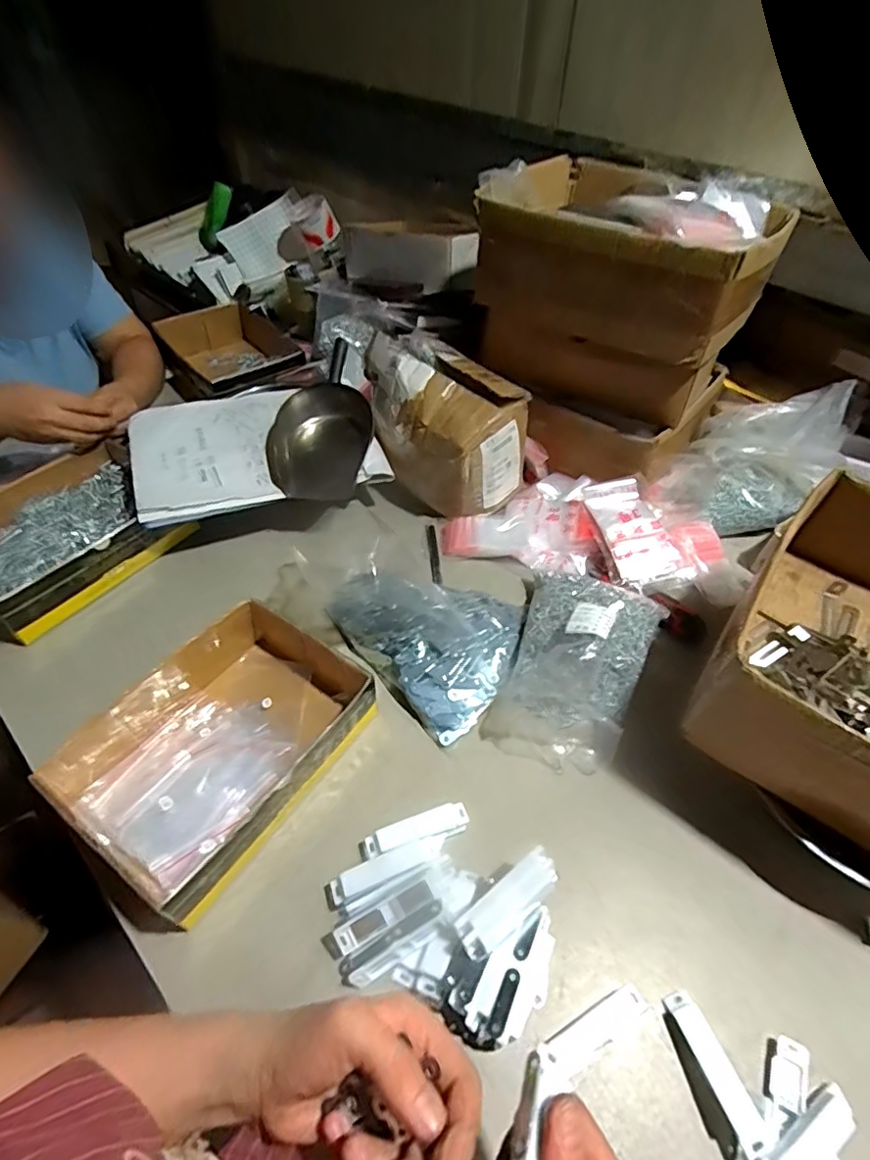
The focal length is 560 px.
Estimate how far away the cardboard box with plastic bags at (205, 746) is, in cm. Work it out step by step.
Opposite edges: (98, 883), (338, 653)
Real size ≈ 32.0 cm
Size in the image = √((338 − 98)² + (883 − 653)²) = 332 px
Distance from the camera = focal length × real size ÷ size in the image = 560 × 32.0 ÷ 332 = 54.0 cm
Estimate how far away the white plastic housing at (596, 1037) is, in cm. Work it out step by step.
Opposite edges: (548, 1071), (642, 998)
Real size ≈ 9.1 cm
Size in the image = √((642 − 548)² + (1071 − 998)²) = 119 px
Distance from the camera = focal length × real size ÷ size in the image = 560 × 9.1 ÷ 119 = 42.8 cm
